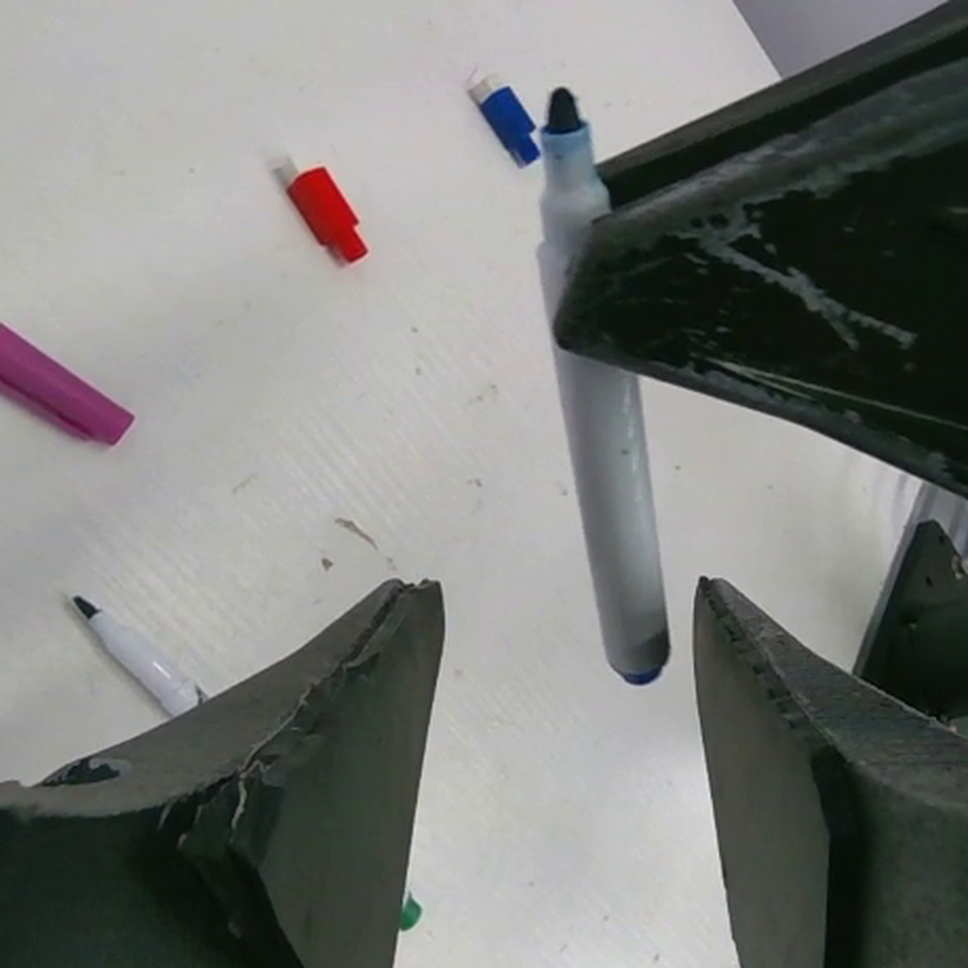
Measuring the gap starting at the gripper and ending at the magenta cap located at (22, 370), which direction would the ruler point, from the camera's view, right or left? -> Left
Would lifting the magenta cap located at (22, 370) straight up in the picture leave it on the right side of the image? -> No
